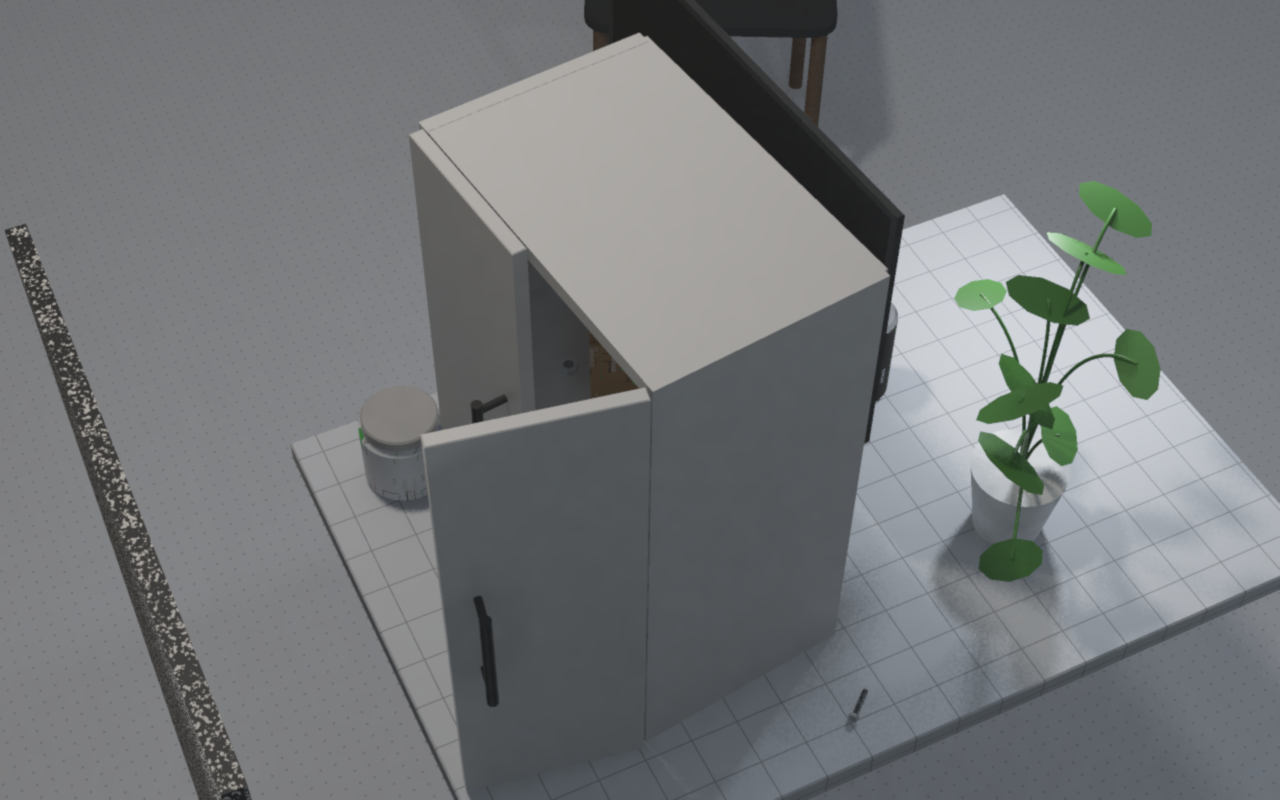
<question>How long would a straight line from the jar at (397, 440) to the surface at (1196, 96) be?</question>
<answer>Looks like 2.42 metres.</answer>
<question>Find the depth of the jar at (397, 440).</question>
<answer>Maybe 1.96 metres.</answer>
<question>Which is the far one, the surface at (492, 463) or the surface at (1196, 96)?</question>
<answer>The surface at (1196, 96), I'd say.</answer>
